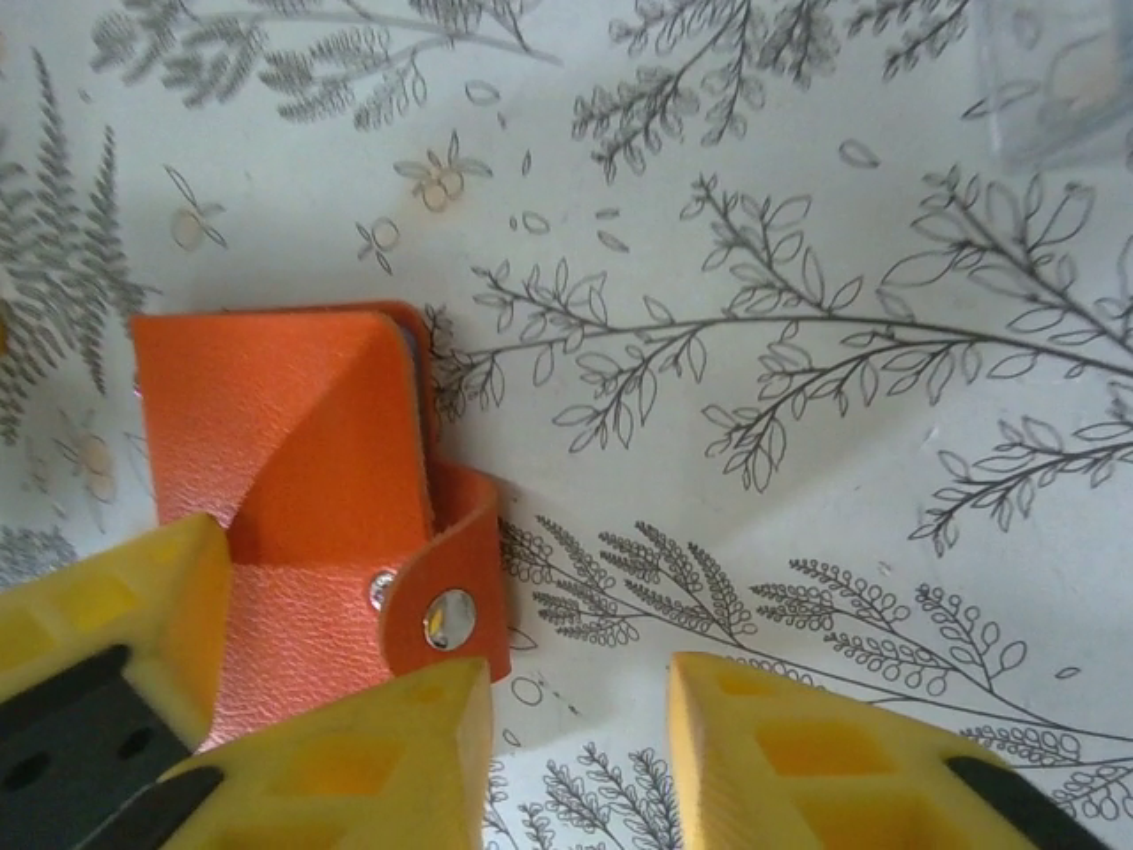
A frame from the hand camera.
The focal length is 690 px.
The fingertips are 2.9 centimeters off the work surface.
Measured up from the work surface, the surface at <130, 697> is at 4.7 centimeters.
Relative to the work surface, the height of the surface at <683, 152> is 0.0 centimeters.
